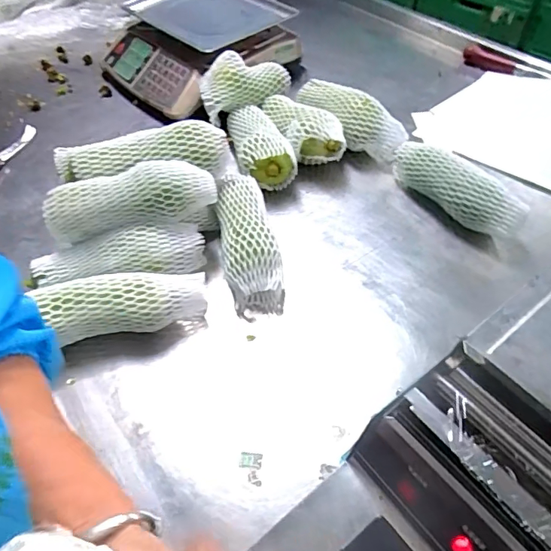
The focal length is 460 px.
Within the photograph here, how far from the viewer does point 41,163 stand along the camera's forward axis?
0.835 m

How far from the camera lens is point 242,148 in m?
0.739

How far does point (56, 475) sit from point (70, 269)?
0.402 m

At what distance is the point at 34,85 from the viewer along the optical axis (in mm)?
1011

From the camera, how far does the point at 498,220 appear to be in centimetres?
63.5

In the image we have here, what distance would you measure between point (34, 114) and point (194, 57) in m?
0.346

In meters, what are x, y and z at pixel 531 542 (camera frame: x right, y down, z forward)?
(0.160, 0.167, 0.286)

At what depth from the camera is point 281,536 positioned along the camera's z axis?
0.365 meters

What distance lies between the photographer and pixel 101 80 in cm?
102.5

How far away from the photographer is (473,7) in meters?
2.084

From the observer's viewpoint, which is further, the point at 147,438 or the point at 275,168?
the point at 275,168

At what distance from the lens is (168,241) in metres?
0.623

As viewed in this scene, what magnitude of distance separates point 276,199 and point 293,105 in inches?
7.23

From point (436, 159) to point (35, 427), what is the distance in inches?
24.97

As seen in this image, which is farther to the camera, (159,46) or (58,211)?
(159,46)

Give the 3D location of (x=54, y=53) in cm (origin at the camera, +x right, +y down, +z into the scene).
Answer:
(-51.7, -52.1, 106.9)

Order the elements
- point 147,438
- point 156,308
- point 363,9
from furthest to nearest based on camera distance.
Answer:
1. point 363,9
2. point 156,308
3. point 147,438

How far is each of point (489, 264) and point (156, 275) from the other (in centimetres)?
46.7

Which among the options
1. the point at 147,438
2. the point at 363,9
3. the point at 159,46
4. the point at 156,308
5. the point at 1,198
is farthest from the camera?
the point at 363,9

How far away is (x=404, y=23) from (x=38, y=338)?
1.102 m

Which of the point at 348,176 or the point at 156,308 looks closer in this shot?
the point at 156,308

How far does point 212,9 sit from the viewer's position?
100.0 centimetres

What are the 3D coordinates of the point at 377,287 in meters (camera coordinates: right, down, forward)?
(0.142, 0.017, 0.636)
